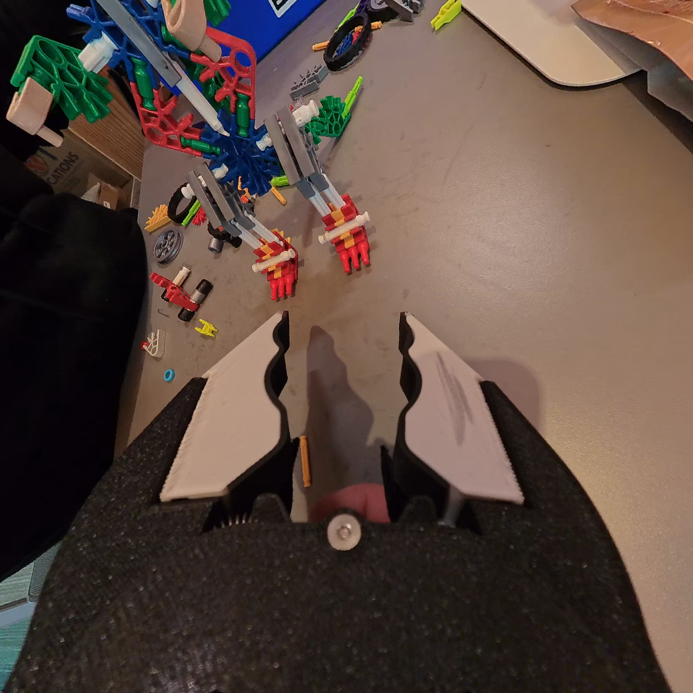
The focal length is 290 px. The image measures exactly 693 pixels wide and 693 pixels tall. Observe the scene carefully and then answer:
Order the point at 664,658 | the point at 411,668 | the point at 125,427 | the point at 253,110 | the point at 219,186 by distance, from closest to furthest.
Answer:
the point at 411,668 < the point at 664,658 < the point at 253,110 < the point at 219,186 < the point at 125,427

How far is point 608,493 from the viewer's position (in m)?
0.103

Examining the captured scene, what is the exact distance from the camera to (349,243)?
175mm

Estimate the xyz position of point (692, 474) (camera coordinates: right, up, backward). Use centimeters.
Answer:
(11.3, -4.2, -9.5)

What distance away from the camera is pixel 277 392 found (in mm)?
107

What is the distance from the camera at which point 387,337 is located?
159 mm

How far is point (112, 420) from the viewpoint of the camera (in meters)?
0.250

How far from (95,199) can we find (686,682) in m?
2.939

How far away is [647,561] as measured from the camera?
0.308ft

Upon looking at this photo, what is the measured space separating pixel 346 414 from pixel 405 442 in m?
0.087

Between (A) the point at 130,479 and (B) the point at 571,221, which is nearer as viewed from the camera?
(A) the point at 130,479

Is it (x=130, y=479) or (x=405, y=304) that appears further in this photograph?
(x=405, y=304)

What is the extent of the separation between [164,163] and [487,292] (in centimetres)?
41.4

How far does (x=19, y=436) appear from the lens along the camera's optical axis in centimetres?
19.2

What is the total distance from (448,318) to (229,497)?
0.402 feet

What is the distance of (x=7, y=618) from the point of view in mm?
1224

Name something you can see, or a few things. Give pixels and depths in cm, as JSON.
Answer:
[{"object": "desk", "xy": [525, 232], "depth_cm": 14.1}]

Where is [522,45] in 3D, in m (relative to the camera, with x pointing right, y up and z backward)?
(0.100, 0.171, -0.165)
